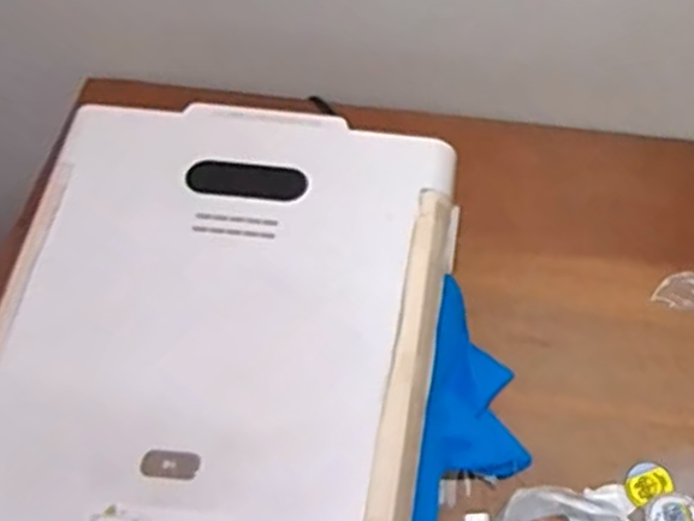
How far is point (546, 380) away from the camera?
0.88 m

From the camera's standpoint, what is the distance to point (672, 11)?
39.20 inches

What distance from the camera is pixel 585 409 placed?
0.86m

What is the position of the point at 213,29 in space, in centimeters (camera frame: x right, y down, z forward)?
(-16.6, -30.4, 115.4)

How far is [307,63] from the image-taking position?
3.811ft

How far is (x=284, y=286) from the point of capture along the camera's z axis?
0.78 m

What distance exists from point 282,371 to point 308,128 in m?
0.29

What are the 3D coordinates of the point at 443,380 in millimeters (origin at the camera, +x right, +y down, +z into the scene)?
(106, 131, 838)

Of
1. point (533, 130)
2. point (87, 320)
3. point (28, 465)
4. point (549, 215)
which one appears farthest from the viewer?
point (533, 130)

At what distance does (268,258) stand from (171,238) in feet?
0.31

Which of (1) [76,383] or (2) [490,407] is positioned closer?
(1) [76,383]

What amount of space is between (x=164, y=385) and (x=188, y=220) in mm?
175

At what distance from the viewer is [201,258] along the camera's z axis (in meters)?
0.81

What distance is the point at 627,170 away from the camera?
1062 millimetres

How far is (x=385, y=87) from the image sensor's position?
3.811 ft

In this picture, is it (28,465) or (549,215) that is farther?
(549,215)

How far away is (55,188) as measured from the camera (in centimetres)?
87.4

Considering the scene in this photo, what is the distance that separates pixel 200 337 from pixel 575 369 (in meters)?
0.42

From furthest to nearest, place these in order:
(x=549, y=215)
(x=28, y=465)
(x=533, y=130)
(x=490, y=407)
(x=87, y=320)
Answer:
(x=533, y=130) → (x=549, y=215) → (x=490, y=407) → (x=87, y=320) → (x=28, y=465)

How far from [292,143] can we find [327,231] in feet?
0.39

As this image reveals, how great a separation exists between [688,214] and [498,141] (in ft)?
0.94

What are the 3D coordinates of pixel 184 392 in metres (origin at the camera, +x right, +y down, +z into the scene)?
(-0.139, 0.120, 0.730)

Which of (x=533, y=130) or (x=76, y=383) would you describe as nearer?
(x=76, y=383)
